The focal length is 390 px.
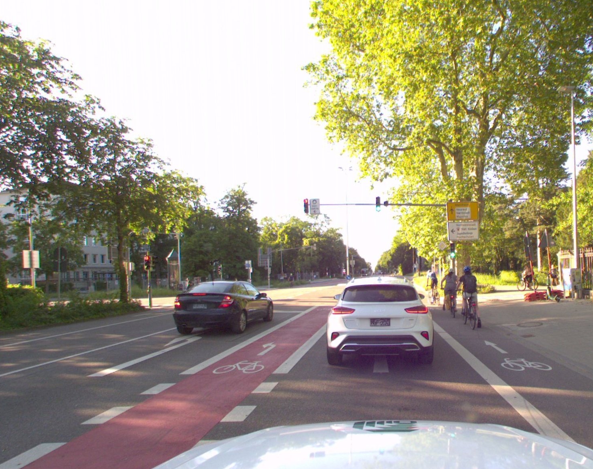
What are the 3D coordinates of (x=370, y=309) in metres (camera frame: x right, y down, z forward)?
(1.19, 1.15, 5.97)

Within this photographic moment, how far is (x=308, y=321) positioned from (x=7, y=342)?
27.1 ft

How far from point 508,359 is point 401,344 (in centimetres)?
217

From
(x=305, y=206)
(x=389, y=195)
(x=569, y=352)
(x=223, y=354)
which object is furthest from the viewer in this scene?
(x=389, y=195)

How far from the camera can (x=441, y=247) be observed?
832 inches

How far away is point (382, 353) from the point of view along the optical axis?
5881 mm

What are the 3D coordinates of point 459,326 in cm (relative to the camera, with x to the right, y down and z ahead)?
(467, 256, 1029)

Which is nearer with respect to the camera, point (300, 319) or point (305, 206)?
point (300, 319)

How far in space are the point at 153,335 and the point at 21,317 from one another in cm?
802

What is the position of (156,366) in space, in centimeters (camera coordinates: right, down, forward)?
(-234, 229, 730)

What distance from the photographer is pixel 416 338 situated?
5781mm

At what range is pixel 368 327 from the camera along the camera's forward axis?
5933 mm

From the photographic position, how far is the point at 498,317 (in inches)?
457

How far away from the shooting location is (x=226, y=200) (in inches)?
2659

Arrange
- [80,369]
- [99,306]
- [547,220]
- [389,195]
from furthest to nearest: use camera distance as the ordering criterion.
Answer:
1. [547,220]
2. [389,195]
3. [99,306]
4. [80,369]

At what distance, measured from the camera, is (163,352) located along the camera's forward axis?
28.2 feet

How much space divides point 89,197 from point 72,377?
1646 cm

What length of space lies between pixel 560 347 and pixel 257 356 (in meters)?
5.93

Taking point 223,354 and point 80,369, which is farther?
point 223,354

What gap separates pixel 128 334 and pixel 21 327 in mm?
6593

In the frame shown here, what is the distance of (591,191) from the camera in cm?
1464

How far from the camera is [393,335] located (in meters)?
5.81

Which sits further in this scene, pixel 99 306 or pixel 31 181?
pixel 99 306
